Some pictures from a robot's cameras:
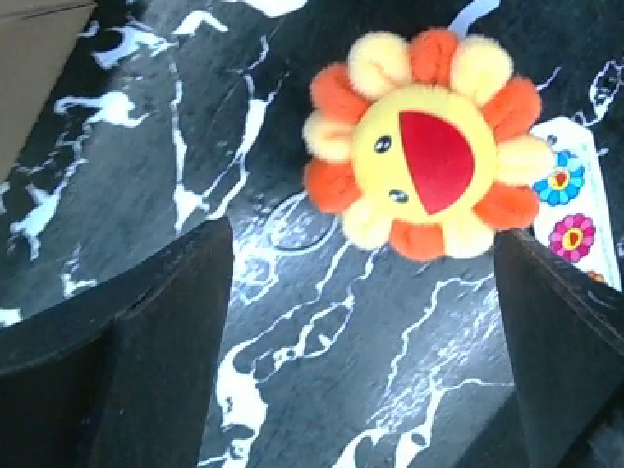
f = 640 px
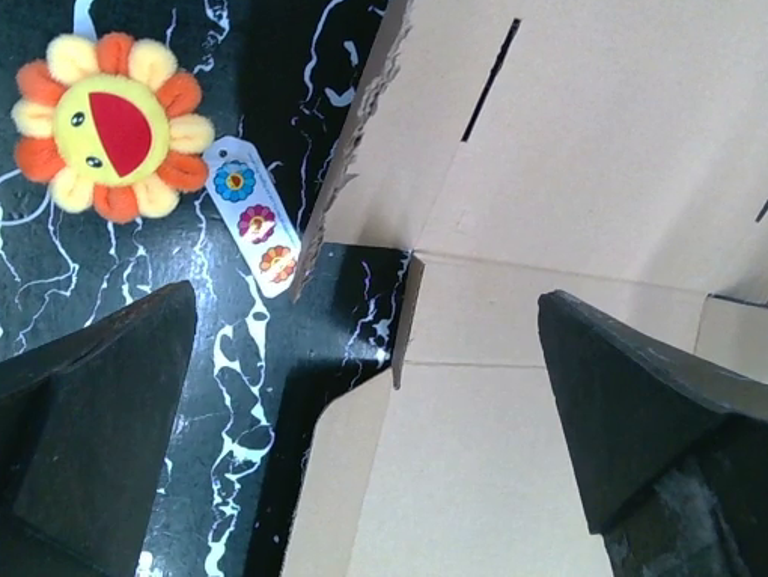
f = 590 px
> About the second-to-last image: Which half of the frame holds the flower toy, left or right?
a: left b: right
b
